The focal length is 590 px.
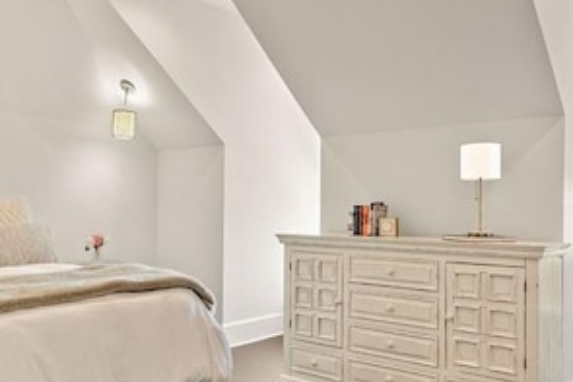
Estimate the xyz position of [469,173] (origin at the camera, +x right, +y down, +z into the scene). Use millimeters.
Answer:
(1031, -93, 3580)

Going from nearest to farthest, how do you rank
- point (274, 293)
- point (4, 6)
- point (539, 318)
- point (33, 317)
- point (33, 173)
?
point (33, 317) → point (539, 318) → point (4, 6) → point (33, 173) → point (274, 293)

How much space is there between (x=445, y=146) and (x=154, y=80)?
2.41 m

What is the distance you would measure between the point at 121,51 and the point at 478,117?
2735mm

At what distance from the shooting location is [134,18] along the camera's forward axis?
4.37 m

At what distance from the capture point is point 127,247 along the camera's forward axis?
5554 mm

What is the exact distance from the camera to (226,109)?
5.25m

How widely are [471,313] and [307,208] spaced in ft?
9.81

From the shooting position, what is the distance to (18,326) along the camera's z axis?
2.49 metres

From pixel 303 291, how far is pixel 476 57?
1832 mm

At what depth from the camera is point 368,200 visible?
4.34m

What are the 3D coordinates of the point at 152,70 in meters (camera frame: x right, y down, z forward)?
(-1.11, -0.98, 4.82)

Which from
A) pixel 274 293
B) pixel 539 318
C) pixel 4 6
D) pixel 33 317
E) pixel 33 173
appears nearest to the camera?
pixel 33 317

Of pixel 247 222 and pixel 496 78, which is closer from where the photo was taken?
pixel 496 78

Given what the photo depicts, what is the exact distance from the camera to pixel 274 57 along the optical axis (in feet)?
13.6

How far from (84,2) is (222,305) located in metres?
2.77

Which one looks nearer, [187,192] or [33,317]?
[33,317]

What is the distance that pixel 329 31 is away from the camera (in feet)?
12.4

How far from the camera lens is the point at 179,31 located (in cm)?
474

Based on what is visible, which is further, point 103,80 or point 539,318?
point 103,80

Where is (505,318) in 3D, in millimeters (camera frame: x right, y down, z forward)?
(1161, 697, 3323)

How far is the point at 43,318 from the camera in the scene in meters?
2.60

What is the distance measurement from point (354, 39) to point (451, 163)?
40.2 inches
